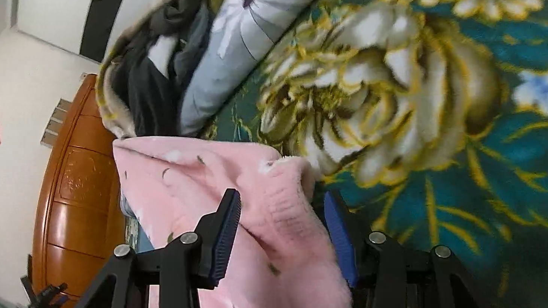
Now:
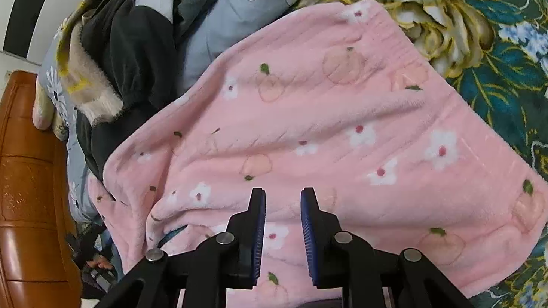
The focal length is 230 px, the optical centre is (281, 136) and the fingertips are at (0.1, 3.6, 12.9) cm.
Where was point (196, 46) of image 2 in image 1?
[187, 98]
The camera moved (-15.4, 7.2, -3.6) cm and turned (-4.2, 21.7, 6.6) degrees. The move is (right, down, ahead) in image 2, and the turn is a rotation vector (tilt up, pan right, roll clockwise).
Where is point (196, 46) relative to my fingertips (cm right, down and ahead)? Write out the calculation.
Match in image 1: (187, 98)
Lens distortion: large, but it has little effect on this depth
Without the rotation = (187, 98) rotated by (4.2, -21.7, -6.6) degrees = (50, 87)
Parallax in x = 50 − 196 = -146 px
Pixels from centre = 50 − 281 = -231 px
Depth = (focal length × move right − pixels from centre × move ahead) ÷ parallax = (230 × (-15.4) − (-231) × (-3.6)) ÷ (-146) = (-3542 − 831.6) ÷ (-146) = -4373.6 ÷ (-146) = 30.0 cm
Right of the camera ≈ -12.2 cm
Down from the camera ≈ -12.9 cm
Offset = (right, down, depth) − fingertips = (-12.2, -12.9, 30.0) − (0.1, 3.6, 12.9) = (-12.3, -16.5, 17.1) cm
Between the fingers? no
